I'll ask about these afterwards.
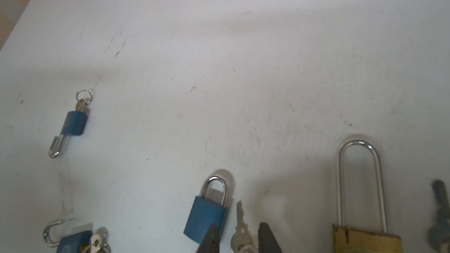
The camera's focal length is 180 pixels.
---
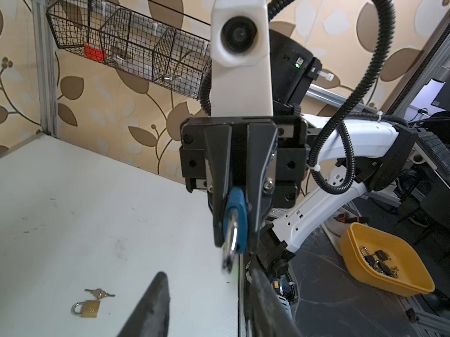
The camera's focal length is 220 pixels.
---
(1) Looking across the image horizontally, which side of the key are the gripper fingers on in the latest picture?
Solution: Right
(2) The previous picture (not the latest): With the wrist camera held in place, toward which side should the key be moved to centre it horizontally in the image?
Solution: Left
